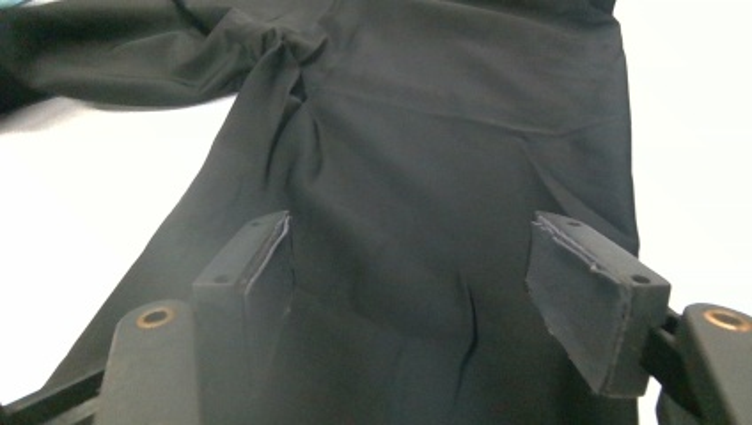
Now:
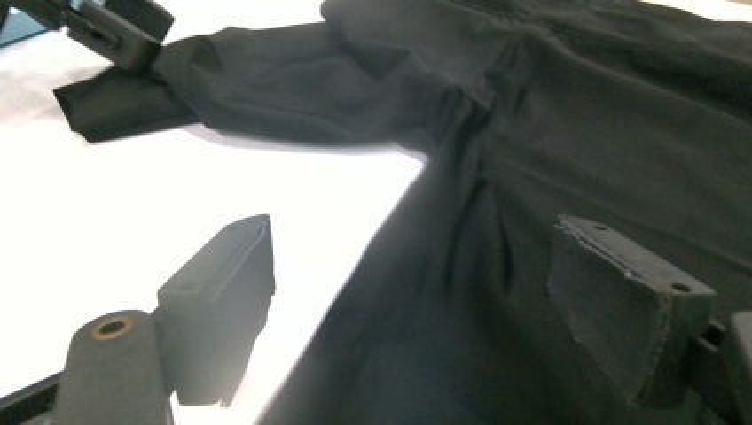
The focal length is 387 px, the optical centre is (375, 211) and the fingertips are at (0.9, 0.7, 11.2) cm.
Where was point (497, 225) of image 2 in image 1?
[313, 137]
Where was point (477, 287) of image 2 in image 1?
[288, 185]
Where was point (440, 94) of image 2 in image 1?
[260, 40]
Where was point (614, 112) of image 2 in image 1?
[433, 34]
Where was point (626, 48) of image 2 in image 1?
out of view
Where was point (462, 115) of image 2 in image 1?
[271, 52]
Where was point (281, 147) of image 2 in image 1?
[134, 114]
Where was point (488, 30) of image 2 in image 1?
out of view
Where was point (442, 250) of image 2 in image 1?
[260, 162]
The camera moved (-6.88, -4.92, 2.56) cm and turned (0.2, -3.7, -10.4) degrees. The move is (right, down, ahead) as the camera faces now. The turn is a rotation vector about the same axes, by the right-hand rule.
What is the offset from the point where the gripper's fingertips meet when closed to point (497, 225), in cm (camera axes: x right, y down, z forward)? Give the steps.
In image 1: (313, 137)
Lens distortion: small
Corrected for the turn = (313, 137) rotated by (-0.2, 3.7, 10.4) degrees = (352, 131)
Shift in x = 352 − 497 = -145 px
Pixels from centre = 352 − 375 = -23 px
Depth = (focal length × move right − pixels from centre × move ahead) / shift = (387 × (-6.88) − (-23) × 2.56) / (-145) = (-2662.56 − (-58.88)) / (-145) = -2603.68 / (-145) = 18.0 cm
Right of the camera = (x − centre x) × depth / focal length = (497 − 375) × 18.0 / 387 = 5.7 cm
Down from the camera = (y − centre y) × depth / focal length = (225 − 211) × 18.0 / 387 = 0.7 cm
Offset = (right, down, depth) − fingertips = (5.7, 0.7, 18.0) − (0.9, 0.7, 11.2) = (4.8, 0.0, 6.8) cm
Between the fingers? no
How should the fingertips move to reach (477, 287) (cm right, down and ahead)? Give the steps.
In image 1: (288, 185)
Lens distortion: small
Corrected for the turn = (288, 185) rotated by (-0.2, 3.7, 10.4) degrees = (320, 174)
Shift in x = 320 − 477 = -157 px
Pixels from centre = 320 − 375 = -55 px
Depth = (focal length × move right − pixels from centre × move ahead) / shift = (387 × (-6.88) − (-55) × 2.56) / (-157) = (-2662.56 − (-140.8)) / (-157) = -2521.76 / (-157) = 16.1 cm
Right of the camera = (x − centre x) × depth / focal length = (477 − 375) × 16.1 / 387 = 4.2 cm
Down from the camera = (y − centre y) × depth / focal length = (287 − 211) × 16.1 / 387 = 3.2 cm
Offset = (right, down, depth) − fingertips = (4.2, 3.2, 16.1) − (0.9, 0.7, 11.2) = (3.3, 2.5, 4.9) cm
Between the fingers? no
